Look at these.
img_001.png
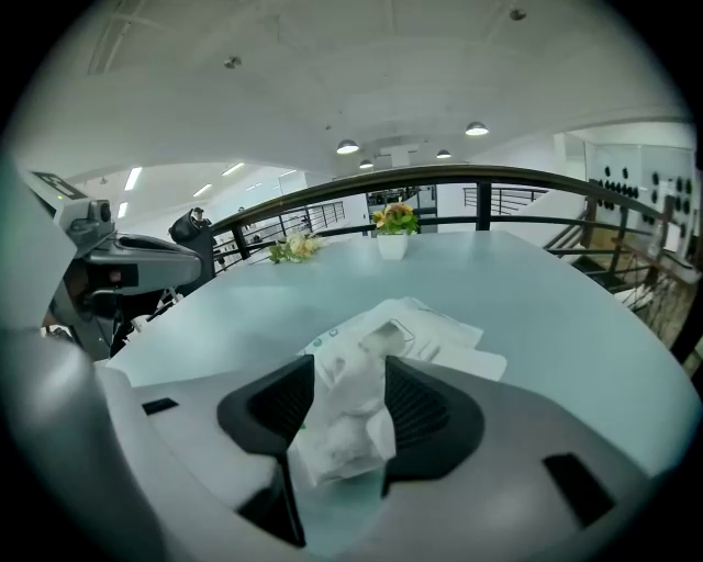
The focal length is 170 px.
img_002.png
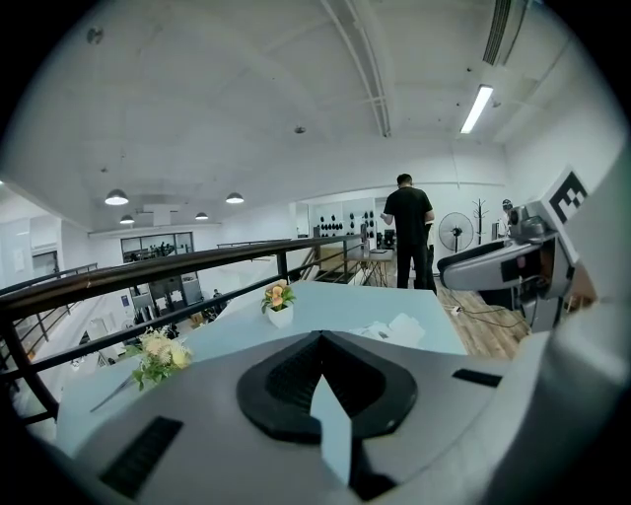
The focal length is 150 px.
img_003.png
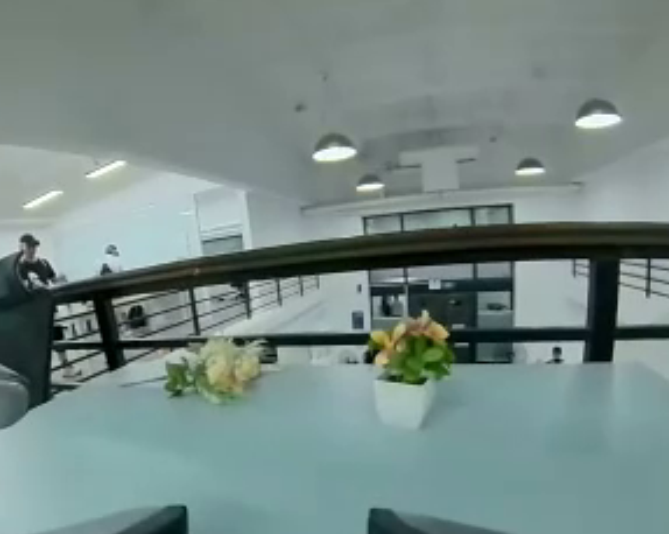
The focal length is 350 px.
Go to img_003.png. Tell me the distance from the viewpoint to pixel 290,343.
86.3 cm
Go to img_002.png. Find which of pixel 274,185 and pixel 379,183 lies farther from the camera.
pixel 274,185
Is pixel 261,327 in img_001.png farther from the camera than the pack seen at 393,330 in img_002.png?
no
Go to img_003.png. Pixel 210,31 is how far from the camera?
315.8 cm
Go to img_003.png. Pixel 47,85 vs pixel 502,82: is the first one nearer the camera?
yes
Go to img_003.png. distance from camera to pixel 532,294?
656.0 cm
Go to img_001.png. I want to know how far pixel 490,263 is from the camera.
31.6 cm
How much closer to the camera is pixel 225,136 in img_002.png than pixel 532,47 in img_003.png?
134.3 cm
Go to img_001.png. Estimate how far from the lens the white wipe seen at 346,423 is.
8.5 cm
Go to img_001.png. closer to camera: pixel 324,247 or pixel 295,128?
pixel 324,247
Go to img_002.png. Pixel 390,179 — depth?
297.3 cm
